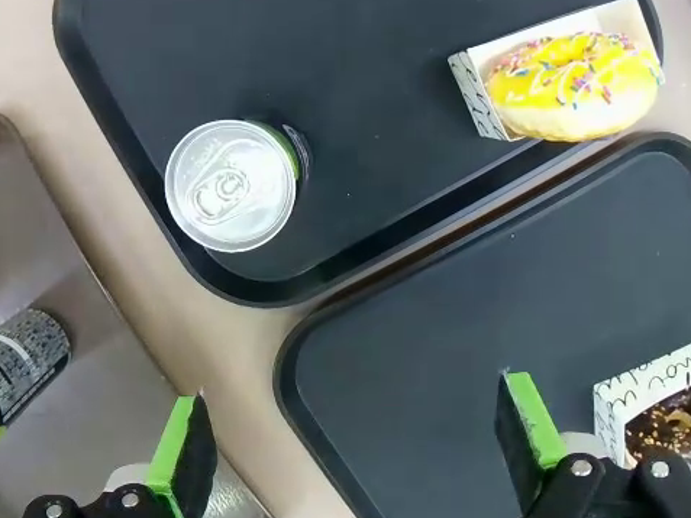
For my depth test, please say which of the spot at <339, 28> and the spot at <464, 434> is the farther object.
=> the spot at <464, 434>
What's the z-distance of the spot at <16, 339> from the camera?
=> 28.0 cm
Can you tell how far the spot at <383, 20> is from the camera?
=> 28.6 cm
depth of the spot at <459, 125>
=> 30.5 cm
